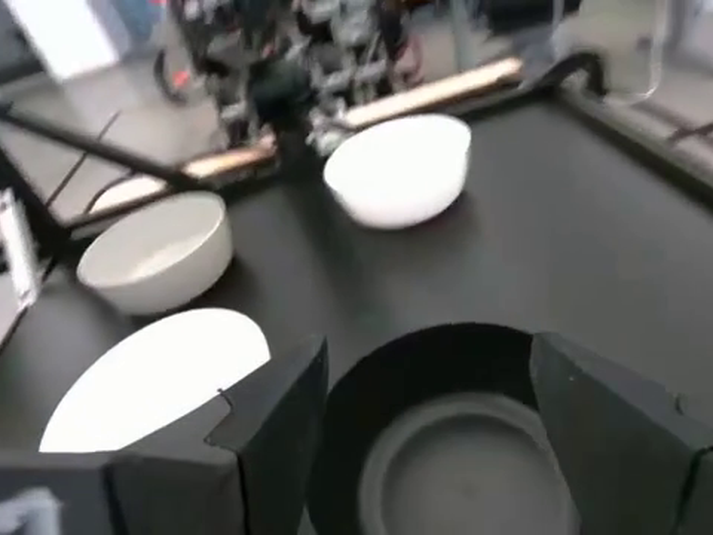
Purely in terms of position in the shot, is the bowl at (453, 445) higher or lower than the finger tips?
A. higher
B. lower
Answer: B. lower
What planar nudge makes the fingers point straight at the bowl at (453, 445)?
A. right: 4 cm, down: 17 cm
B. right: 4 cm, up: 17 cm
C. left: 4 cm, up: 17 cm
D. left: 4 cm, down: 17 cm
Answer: A. right: 4 cm, down: 17 cm
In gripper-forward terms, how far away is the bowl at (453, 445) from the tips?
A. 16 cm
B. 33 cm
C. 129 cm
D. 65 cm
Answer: A. 16 cm
